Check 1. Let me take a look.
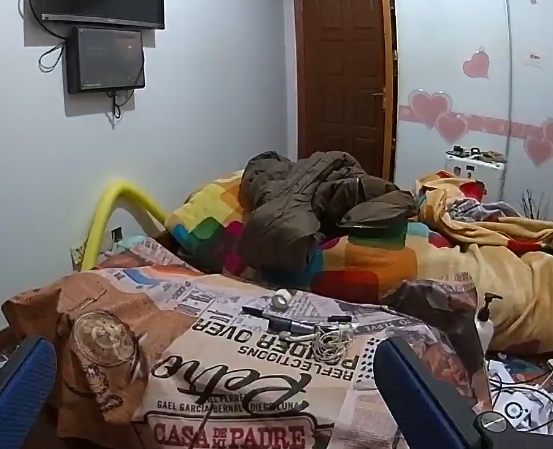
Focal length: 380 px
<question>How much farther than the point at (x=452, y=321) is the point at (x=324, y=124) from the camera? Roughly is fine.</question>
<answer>Around 2474 millimetres</answer>
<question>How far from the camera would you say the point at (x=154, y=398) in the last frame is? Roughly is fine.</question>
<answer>Around 569 millimetres</answer>
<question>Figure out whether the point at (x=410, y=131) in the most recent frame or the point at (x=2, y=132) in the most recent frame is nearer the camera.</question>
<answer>The point at (x=2, y=132) in the most recent frame</answer>
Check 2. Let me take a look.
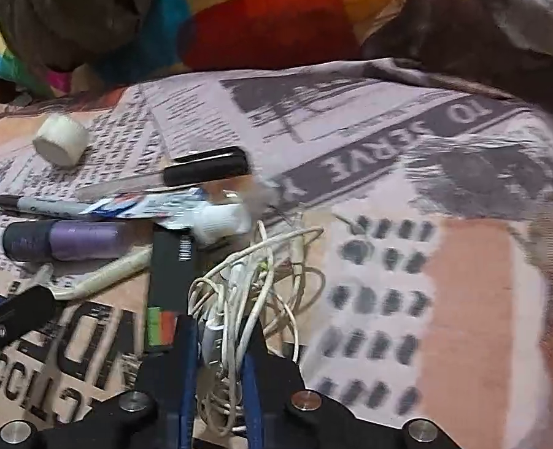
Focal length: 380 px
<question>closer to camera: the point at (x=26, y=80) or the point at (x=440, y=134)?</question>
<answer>The point at (x=440, y=134)</answer>
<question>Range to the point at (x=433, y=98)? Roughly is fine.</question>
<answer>Around 203 millimetres</answer>
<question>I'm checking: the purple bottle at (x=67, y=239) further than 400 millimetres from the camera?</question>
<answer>No</answer>
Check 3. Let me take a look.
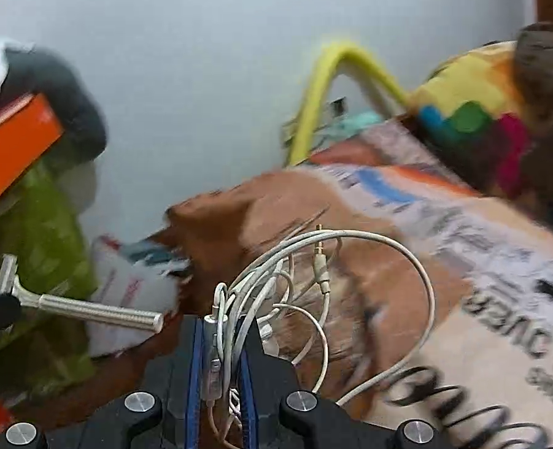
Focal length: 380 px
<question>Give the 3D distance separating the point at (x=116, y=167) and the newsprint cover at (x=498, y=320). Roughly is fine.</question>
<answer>Around 1074 millimetres</answer>
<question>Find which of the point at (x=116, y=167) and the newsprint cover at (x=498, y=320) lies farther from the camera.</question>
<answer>The point at (x=116, y=167)</answer>
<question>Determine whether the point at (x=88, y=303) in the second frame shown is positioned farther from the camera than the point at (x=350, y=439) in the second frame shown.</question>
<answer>Yes</answer>
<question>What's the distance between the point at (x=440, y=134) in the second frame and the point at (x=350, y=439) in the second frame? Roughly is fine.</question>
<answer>Around 169 millimetres</answer>
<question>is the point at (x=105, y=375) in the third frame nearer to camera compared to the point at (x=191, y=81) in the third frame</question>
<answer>Yes</answer>
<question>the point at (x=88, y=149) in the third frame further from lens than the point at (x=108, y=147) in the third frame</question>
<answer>No</answer>
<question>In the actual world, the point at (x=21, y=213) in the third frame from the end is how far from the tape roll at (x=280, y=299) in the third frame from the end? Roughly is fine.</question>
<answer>Around 1113 millimetres</answer>
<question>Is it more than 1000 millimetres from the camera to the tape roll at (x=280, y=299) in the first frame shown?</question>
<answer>No</answer>
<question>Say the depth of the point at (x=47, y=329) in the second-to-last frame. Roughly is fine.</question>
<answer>Around 175 millimetres</answer>
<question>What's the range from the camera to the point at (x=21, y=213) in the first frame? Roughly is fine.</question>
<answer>Around 1235 millimetres</answer>
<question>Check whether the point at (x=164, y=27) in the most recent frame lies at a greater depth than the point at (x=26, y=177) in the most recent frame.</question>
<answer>Yes</answer>
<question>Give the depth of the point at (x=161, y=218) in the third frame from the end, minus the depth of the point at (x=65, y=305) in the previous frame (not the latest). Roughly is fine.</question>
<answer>1725 millimetres</answer>
